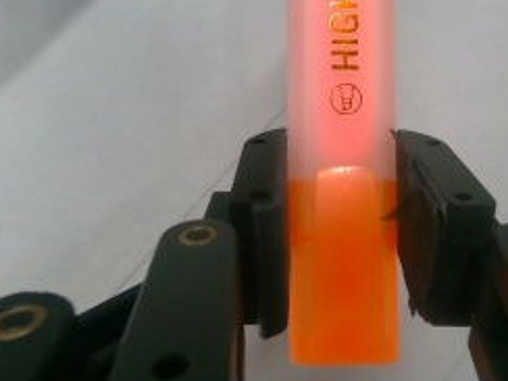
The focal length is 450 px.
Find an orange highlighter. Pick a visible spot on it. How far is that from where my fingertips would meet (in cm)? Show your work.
Where the fingertips would meet: at (330, 192), depth ≈ 10.8 cm
Orange highlighter: at (342, 113), depth ≈ 9.0 cm
Forward = object depth - fingertip depth = 9.0 - 10.8 = -1.8 cm
Right of the fingertips ≈ 0.2 cm
Down from the fingertips ≈ -1.5 cm
Total distance = sqrt(forward^2 + right^2 + down^2) = sqrt((-1.8)^2 + 0.2^2 + (-1.5)^2) = 2.4 cm
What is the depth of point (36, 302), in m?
0.06
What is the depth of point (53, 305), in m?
0.06
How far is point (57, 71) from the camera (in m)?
0.14
